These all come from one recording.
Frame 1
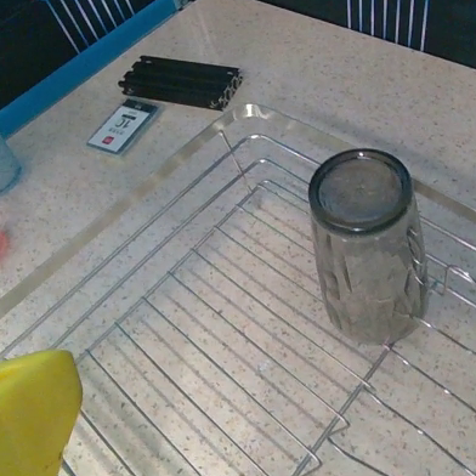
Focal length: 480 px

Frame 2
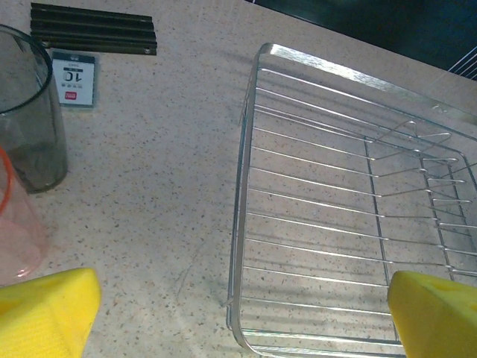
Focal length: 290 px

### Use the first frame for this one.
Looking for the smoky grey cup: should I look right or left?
Right.

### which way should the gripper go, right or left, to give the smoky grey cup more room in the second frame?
Right.

